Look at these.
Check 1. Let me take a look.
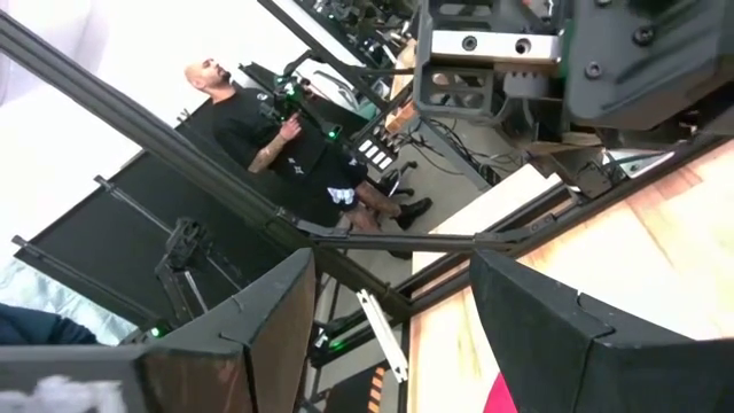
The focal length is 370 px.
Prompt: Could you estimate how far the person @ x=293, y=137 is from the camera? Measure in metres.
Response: 2.03

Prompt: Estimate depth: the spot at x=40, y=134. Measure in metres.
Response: 2.94

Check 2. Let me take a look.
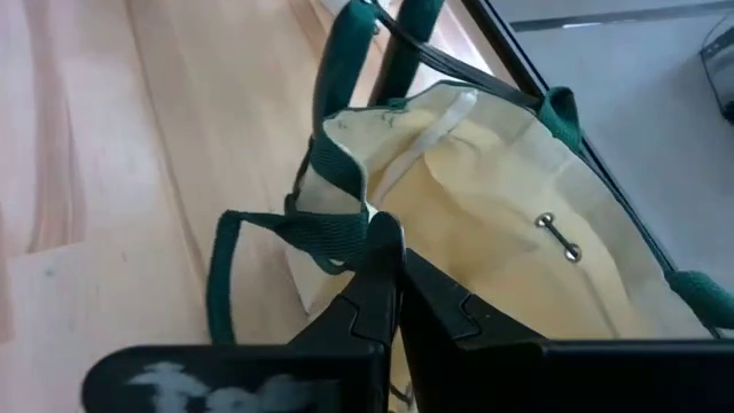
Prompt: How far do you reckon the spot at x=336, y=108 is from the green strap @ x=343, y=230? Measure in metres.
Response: 0.06

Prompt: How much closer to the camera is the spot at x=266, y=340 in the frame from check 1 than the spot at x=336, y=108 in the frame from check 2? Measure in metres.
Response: 0.09

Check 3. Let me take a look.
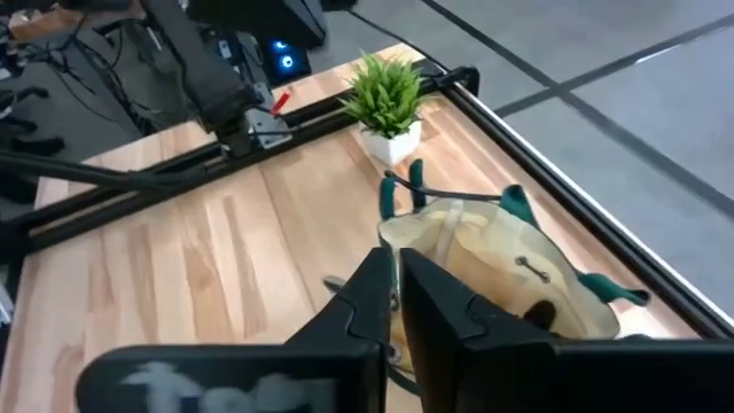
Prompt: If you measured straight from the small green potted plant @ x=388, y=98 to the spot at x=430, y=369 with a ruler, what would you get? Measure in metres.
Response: 0.44

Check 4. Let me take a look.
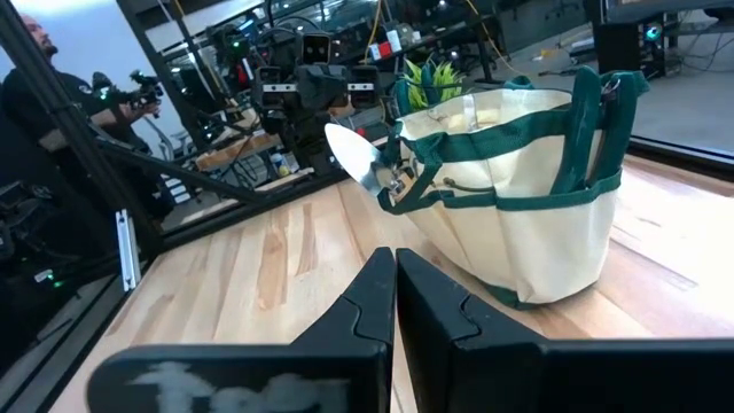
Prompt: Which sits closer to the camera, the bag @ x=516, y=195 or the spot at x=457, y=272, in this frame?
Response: bag @ x=516, y=195

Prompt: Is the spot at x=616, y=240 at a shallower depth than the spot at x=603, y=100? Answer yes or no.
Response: No

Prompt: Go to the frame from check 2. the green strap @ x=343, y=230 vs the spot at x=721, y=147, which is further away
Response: spot at x=721, y=147

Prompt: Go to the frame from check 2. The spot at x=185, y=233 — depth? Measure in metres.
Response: 0.25

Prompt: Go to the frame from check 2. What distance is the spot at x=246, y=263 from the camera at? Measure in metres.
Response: 0.25

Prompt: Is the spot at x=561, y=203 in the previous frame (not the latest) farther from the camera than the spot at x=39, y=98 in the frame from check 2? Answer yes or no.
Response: Yes

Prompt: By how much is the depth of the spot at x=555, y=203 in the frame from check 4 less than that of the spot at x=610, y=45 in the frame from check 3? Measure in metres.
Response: 1.85

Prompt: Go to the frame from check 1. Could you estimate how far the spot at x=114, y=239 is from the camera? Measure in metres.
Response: 1.91

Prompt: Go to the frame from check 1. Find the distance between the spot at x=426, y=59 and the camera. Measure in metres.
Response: 0.14

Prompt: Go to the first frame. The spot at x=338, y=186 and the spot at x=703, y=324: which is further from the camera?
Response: spot at x=338, y=186

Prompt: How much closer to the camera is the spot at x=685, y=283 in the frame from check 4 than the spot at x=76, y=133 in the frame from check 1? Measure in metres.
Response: 2.72

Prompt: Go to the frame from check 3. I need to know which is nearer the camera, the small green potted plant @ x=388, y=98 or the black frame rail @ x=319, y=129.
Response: small green potted plant

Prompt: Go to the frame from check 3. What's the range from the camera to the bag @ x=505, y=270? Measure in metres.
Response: 0.34

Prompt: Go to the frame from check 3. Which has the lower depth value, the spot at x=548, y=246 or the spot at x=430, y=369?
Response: spot at x=430, y=369

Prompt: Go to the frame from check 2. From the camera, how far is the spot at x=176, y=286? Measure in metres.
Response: 0.23

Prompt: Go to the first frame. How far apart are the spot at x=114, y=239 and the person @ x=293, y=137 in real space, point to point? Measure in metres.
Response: 1.06

